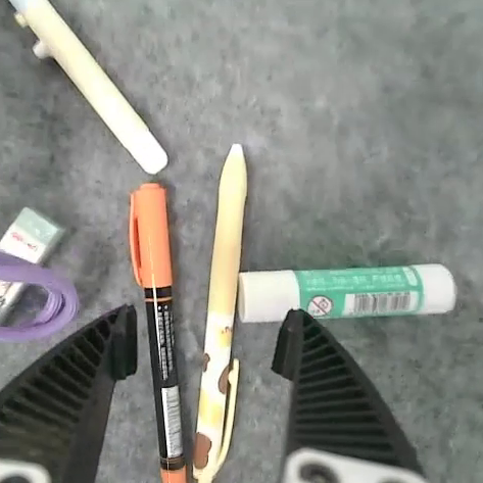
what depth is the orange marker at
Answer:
18.4 cm
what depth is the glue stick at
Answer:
17.7 cm
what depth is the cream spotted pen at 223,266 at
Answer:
18.5 cm
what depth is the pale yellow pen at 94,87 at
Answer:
18.5 cm
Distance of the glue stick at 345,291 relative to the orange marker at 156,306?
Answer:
7.4 cm
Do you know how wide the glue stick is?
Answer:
1.9 cm
